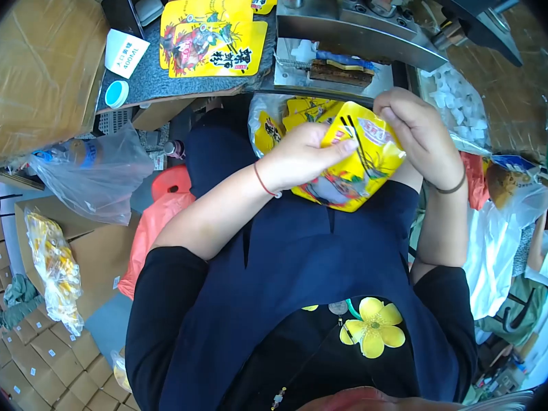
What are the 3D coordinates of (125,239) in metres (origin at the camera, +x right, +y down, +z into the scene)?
(-0.832, 0.191, 0.970)

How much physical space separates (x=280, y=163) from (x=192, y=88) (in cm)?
23.0

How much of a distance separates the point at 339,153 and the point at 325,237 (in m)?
0.127

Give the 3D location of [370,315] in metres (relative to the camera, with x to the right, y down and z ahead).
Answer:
(0.116, 0.130, 0.209)

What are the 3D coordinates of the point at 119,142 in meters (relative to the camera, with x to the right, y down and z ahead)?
(-0.530, -0.220, 0.564)

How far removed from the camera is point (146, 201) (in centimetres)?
113.6

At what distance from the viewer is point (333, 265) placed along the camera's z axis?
25.1 centimetres

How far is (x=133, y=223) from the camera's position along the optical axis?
1063 millimetres

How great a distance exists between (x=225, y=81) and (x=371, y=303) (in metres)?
0.399

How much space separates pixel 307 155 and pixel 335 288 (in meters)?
0.162

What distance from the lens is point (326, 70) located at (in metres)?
0.276

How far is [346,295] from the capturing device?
0.230m

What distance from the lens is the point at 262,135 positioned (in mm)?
439

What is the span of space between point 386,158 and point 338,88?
154mm

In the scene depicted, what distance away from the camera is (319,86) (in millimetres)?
312

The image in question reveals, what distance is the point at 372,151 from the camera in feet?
0.811

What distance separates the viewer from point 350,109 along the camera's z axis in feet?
0.720

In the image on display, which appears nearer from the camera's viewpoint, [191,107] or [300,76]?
[300,76]

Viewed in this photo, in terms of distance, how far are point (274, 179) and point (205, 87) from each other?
0.220 m
